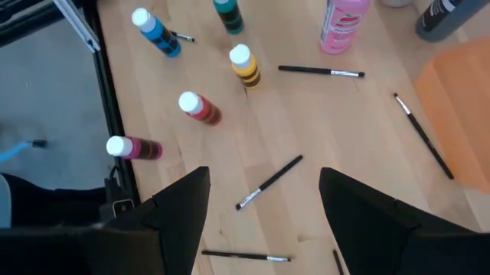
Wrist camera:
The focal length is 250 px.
Going left to right through the image, is the pink squeeze bottle near (342, 27) the first of the pink squeeze bottle near (342, 27) and the silver ferrule near (257, 191) you would count?
no
Someone told to hand over the right one of the silver ferrule near (257, 191) and the pink squeeze bottle near (342, 27), as seen in this photo, gives the silver ferrule near (257, 191). Was that wrong?
yes
